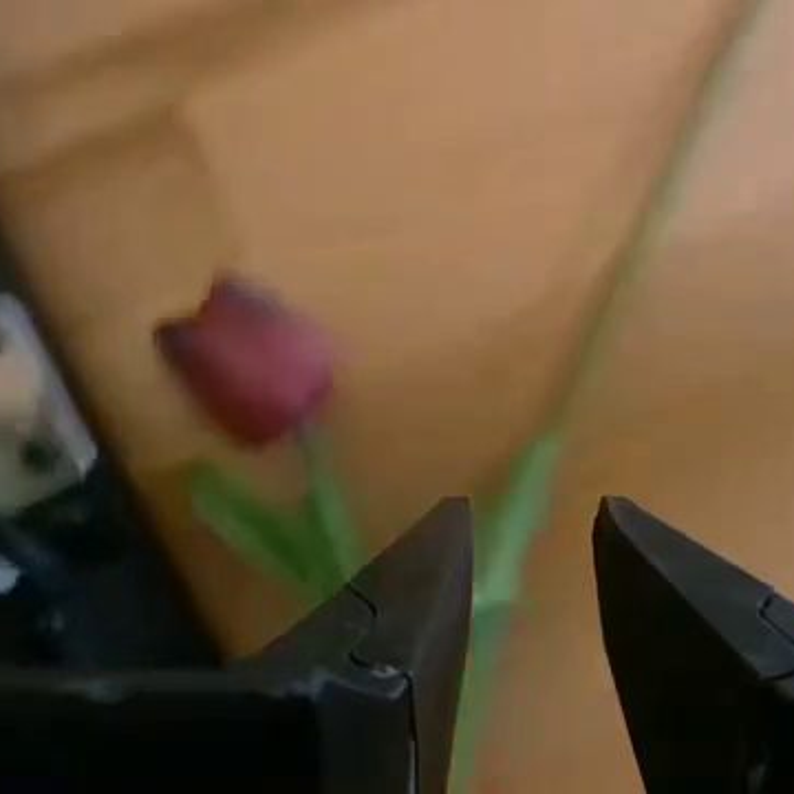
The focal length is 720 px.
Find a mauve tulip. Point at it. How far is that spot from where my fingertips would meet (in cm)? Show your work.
Where the fingertips would meet: pixel (511, 529), depth: about 11.0 cm
Mauve tulip: pixel (245, 351), depth: about 19.9 cm
Ahead = object depth - fingertip depth = 19.9 - 11.0 = 8.9 cm
Right of the fingertips: about -6.6 cm
Down from the fingertips: about -3.4 cm
Straight-line distance = sqrt(ahead^2 + right^2 + down^2) = sqrt(8.9^2 + (-6.6)^2 + (-3.4)^2) = 11.6 cm
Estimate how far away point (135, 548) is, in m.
0.194
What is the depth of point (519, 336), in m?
0.215
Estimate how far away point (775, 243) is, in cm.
22.2
